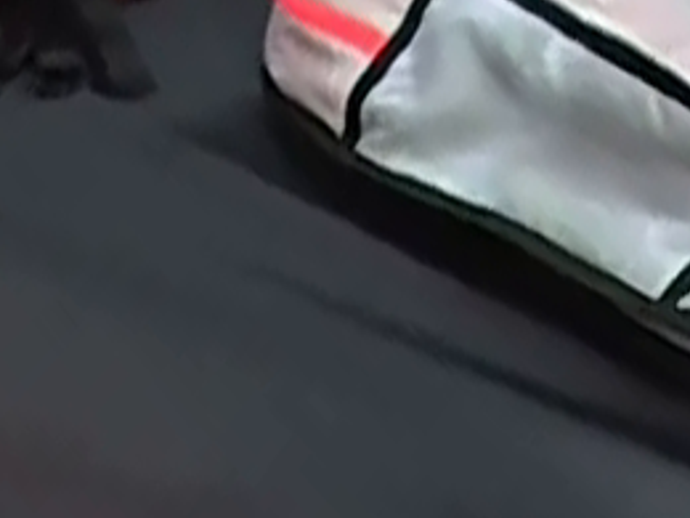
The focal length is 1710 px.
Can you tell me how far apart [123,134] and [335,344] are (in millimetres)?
265

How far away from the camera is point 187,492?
28.05 inches

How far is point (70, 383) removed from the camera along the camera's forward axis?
0.792m

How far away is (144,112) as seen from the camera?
39.72 inches

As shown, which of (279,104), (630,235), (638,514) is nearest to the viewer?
(638,514)

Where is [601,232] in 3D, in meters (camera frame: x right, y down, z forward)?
(0.112, -0.012, 0.744)

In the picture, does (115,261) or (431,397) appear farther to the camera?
(115,261)

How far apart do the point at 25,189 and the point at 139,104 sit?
0.114 meters

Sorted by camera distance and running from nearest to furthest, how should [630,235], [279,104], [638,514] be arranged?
1. [638,514]
2. [630,235]
3. [279,104]

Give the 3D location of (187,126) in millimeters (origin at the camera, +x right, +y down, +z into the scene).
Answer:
(-88, -75, 986)

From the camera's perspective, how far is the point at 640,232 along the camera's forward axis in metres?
0.726

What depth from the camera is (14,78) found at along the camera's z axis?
1.051 meters

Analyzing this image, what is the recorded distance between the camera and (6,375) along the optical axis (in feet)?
2.632

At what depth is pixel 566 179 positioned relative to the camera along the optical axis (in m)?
0.776

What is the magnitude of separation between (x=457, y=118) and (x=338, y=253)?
90mm

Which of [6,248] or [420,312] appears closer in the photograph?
[420,312]

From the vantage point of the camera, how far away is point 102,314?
2.700 ft

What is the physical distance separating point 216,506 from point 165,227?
0.215m

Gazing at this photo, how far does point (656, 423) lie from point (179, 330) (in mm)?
230

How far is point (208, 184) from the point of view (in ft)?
3.026

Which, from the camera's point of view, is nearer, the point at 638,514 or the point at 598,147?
the point at 638,514

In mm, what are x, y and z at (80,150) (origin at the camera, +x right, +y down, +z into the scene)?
(-145, -60, 973)

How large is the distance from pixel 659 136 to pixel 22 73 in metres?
0.455
